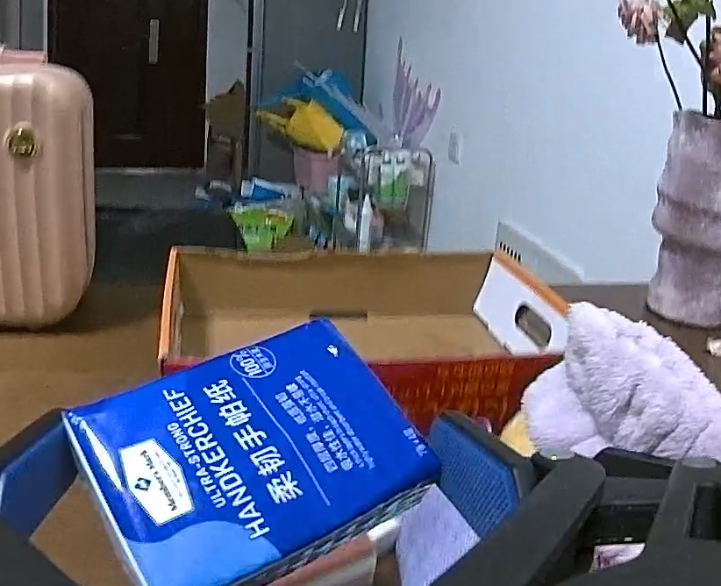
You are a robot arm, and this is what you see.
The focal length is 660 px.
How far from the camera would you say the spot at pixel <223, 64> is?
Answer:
approximately 460.2 centimetres
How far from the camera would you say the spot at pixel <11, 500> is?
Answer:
approximately 10.2 centimetres
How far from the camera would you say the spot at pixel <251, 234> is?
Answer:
approximately 274.4 centimetres
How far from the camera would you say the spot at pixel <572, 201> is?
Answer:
approximately 140.7 centimetres
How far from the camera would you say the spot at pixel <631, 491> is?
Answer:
approximately 9.9 centimetres
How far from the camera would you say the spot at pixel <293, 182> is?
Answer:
approximately 314.8 centimetres
